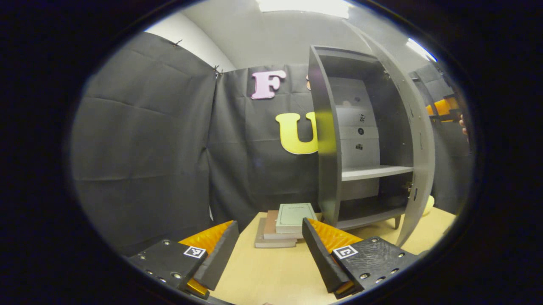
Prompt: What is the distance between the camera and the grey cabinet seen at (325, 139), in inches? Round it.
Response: 20in

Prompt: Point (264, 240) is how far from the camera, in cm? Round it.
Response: 45cm

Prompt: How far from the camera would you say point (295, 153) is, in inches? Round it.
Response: 34in

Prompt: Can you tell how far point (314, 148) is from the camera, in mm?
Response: 842mm

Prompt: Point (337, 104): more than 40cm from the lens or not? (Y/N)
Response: Y

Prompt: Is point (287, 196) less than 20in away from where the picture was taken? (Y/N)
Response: N

